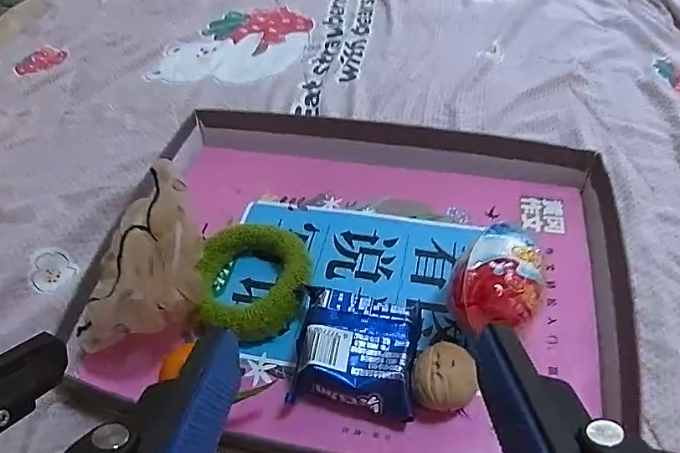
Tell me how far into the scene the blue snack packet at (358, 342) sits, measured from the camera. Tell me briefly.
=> I'd estimate 23.8 centimetres.
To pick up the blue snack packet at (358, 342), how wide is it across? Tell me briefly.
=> 5.5 centimetres wide.
